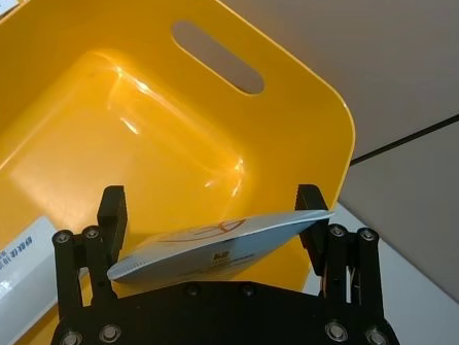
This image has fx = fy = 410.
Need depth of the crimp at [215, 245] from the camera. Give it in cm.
about 13.2 cm
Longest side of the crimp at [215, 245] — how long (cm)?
about 7.2 cm
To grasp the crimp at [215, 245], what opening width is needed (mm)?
about 15 mm
